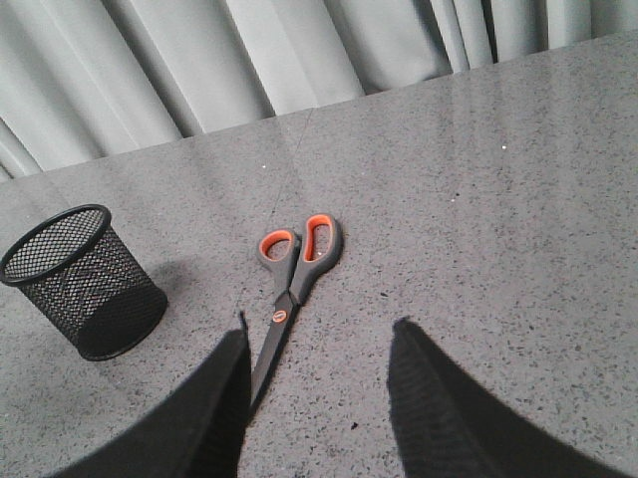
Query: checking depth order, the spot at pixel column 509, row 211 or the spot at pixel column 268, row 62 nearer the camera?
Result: I'd say the spot at pixel column 509, row 211.
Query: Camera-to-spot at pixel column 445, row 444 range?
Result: The camera is 7 centimeters from the spot at pixel column 445, row 444.
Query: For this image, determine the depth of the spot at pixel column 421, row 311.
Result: Approximately 33 centimeters.
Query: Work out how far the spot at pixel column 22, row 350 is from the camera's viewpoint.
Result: The depth is 45 centimeters.
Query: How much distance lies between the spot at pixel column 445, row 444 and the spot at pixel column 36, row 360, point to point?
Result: Straight line: 45 centimeters.
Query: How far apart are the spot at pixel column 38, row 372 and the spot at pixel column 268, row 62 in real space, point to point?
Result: Looks like 45 centimeters.
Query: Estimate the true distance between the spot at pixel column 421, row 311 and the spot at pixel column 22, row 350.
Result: Roughly 36 centimeters in a straight line.
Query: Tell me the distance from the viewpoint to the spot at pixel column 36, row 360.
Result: 42 centimeters.
